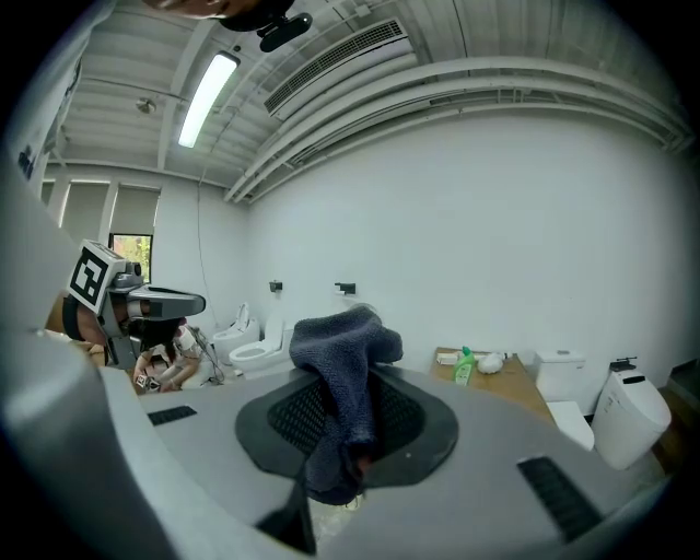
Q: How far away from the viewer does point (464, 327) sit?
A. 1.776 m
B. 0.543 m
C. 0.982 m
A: C
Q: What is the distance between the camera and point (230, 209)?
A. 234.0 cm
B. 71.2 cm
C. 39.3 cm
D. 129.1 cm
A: A
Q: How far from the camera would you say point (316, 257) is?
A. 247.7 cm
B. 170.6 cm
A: B
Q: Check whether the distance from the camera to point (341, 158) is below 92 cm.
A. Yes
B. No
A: B
